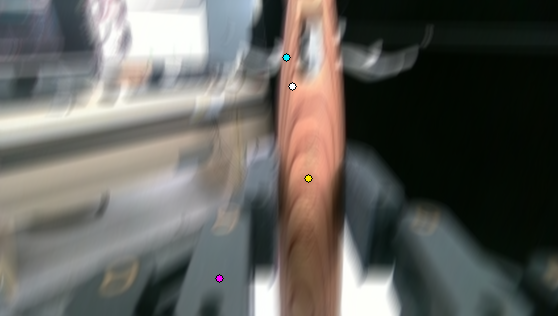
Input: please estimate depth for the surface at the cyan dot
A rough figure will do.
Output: 0.10 m
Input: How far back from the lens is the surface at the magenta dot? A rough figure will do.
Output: 0.05 m
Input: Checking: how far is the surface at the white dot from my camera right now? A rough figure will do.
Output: 0.10 m
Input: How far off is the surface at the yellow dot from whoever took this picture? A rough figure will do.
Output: 0.10 m
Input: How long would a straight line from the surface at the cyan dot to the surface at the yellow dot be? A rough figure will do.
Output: 0.04 m
